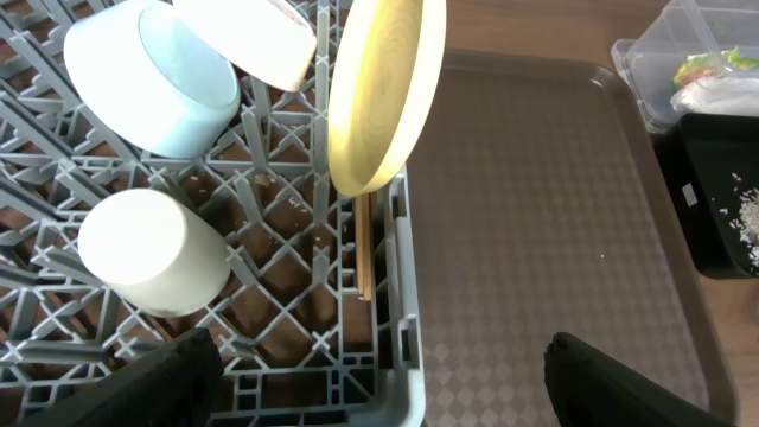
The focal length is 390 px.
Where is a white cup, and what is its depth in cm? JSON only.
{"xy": [151, 248], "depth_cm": 21.8}
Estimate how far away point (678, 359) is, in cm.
35.6
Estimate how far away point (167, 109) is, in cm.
26.0
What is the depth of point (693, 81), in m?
0.45
